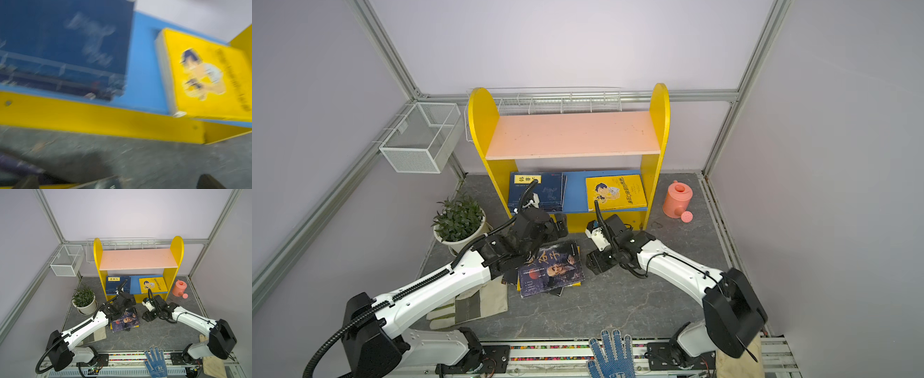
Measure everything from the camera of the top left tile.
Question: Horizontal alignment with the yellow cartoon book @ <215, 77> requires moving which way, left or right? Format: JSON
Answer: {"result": "right"}

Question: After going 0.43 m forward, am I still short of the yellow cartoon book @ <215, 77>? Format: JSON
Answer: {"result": false}

